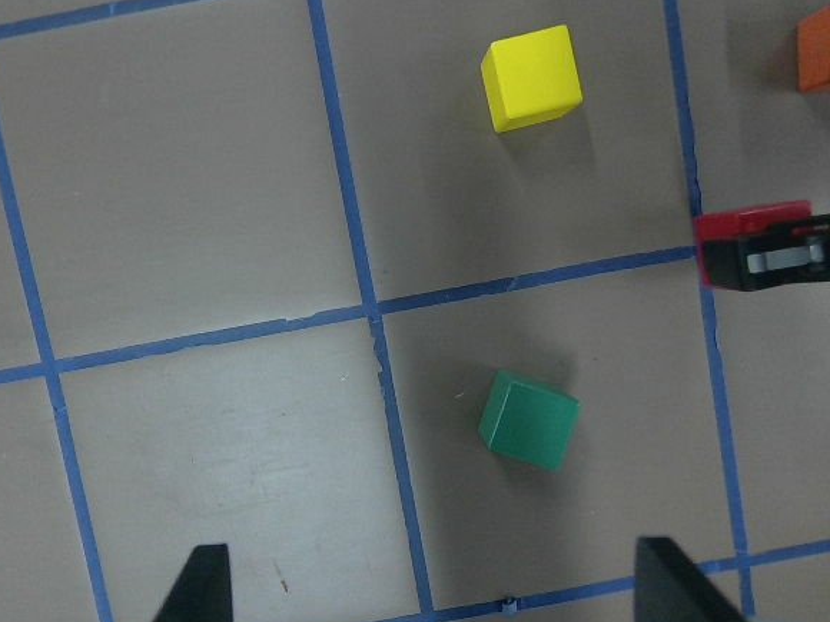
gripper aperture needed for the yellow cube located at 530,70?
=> 0.059 metres.
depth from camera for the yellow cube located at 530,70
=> 0.418 metres.
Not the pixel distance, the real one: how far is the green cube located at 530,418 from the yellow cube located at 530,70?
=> 0.224 metres.
